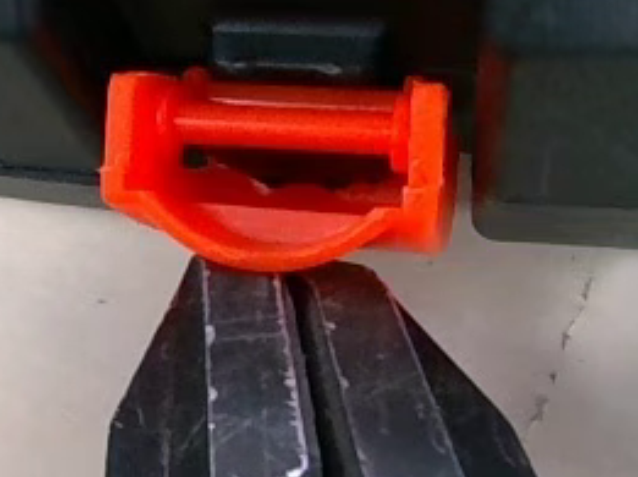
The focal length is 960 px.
The orange latch lies at roughly 8.4 cm from the camera.
The orange latch has a width of 1.5 cm.
Physically, the orange latch is about 2.8 cm in length.
